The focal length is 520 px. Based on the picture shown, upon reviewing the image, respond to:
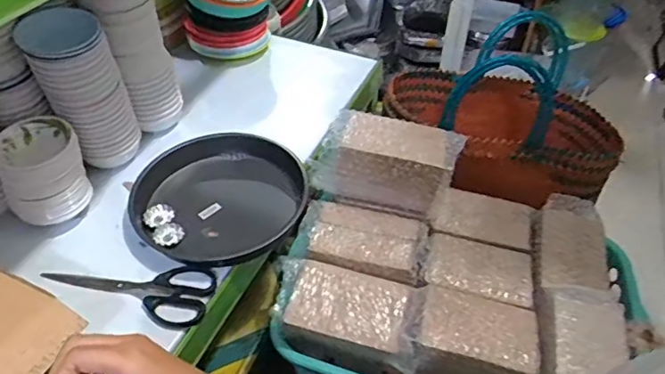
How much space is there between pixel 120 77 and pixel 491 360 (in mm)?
565

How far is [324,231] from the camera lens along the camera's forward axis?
0.669m

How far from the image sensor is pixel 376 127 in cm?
68.1

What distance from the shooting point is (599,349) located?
581mm

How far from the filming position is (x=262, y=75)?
92.4 cm

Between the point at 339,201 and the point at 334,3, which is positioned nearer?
the point at 339,201

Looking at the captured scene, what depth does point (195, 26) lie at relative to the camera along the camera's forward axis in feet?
2.966

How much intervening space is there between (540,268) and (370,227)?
0.729ft

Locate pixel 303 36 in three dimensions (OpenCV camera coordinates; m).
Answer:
(-0.077, -0.401, 1.397)

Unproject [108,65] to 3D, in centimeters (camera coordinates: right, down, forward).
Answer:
(-27.5, -15.0, 64.3)

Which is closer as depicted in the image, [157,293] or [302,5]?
[157,293]

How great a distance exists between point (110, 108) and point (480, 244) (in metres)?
0.510

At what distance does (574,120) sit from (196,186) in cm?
67.5

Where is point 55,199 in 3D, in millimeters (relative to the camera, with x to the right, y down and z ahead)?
(-333, 16, 630)

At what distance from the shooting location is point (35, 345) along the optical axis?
1.517 ft

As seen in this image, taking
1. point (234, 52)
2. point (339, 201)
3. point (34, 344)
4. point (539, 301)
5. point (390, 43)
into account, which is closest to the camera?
point (34, 344)

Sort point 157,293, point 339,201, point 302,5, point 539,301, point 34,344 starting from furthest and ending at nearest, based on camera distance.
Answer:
point 302,5
point 339,201
point 539,301
point 157,293
point 34,344

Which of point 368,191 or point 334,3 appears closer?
point 368,191

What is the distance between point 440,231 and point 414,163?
11.7 cm

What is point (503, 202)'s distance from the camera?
74.4 centimetres

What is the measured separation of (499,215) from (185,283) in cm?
42.8

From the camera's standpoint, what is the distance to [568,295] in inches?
24.88

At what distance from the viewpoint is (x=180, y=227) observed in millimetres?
642
